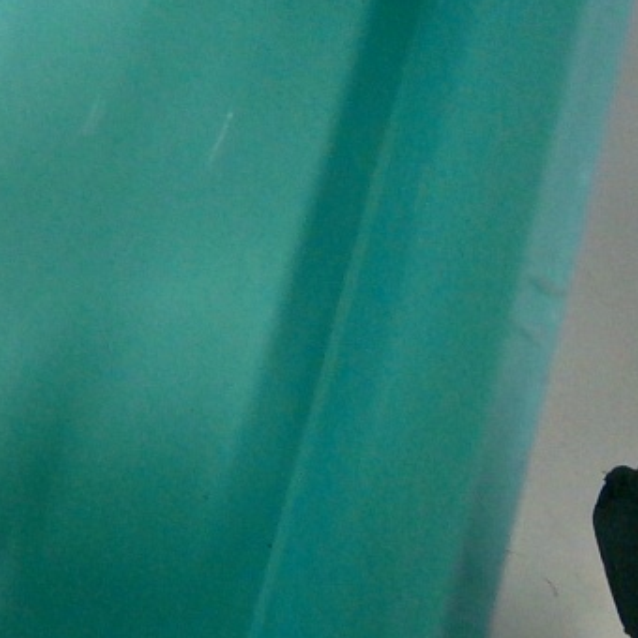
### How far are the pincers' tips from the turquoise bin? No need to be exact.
about 9 cm

